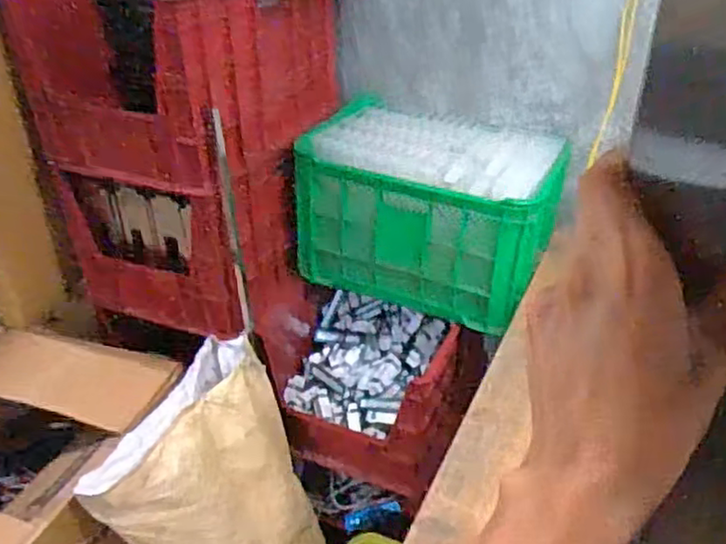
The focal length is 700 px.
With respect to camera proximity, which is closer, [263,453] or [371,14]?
[263,453]

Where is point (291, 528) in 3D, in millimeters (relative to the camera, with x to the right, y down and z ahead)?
(-145, 526, 1407)

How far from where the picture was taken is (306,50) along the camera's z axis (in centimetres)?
145.9

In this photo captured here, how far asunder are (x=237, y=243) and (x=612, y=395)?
114.8cm

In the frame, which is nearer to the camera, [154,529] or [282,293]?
[154,529]

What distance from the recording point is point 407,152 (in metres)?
1.440

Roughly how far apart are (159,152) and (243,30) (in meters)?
0.304

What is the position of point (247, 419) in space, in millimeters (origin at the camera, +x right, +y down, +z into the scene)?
(-219, 281, 1317)

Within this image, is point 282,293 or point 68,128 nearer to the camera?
point 68,128

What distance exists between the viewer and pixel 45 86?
1340 millimetres

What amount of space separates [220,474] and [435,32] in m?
0.999

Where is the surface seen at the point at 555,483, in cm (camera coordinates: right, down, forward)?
(7.4, 8.1, 25.9)

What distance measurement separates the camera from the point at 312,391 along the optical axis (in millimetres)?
1583

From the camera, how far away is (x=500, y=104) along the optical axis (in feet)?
4.921

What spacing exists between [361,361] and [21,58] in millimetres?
917

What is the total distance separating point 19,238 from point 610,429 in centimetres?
139.3

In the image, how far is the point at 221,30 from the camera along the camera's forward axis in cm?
119.9

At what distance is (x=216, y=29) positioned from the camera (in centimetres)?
119.1

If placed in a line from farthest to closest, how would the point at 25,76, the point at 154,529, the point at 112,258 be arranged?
the point at 112,258 > the point at 25,76 > the point at 154,529

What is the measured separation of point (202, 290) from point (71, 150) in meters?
0.377

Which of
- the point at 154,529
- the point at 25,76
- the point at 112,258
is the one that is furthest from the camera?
the point at 112,258

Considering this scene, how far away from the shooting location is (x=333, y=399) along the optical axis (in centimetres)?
157.2

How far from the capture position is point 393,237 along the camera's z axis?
140.2 cm
